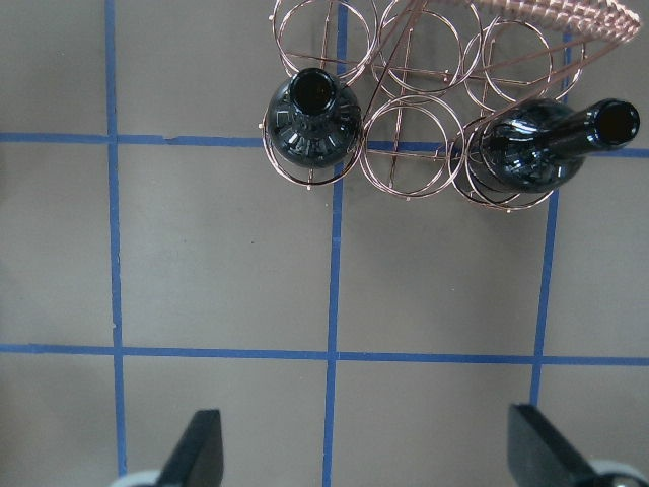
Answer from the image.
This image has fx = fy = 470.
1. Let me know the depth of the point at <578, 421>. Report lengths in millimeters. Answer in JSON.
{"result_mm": 552}
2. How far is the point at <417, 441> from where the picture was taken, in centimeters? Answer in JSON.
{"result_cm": 55.4}
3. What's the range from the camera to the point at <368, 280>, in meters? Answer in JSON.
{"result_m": 0.526}
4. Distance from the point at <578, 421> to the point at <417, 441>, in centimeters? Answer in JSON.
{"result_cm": 19.2}
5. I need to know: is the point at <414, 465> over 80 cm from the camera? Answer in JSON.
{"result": false}
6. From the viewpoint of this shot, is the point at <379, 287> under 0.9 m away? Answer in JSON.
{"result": true}
